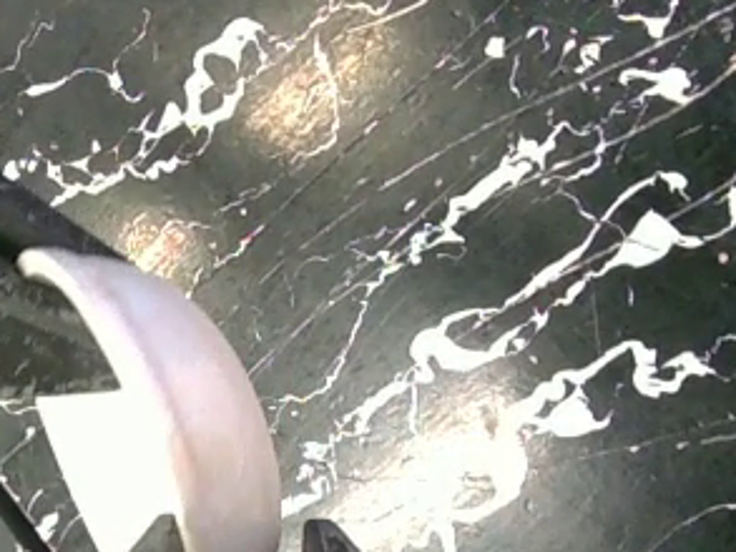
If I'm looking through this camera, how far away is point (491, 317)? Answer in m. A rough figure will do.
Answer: 0.34 m.
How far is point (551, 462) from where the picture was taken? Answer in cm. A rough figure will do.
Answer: Looks like 34 cm.
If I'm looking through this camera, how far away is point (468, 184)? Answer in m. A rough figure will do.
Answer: Close to 0.34 m.
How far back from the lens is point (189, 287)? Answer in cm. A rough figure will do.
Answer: I'd estimate 37 cm.
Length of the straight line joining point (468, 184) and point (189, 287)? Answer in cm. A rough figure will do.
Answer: Roughly 11 cm in a straight line.
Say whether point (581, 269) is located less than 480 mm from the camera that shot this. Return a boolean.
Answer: true
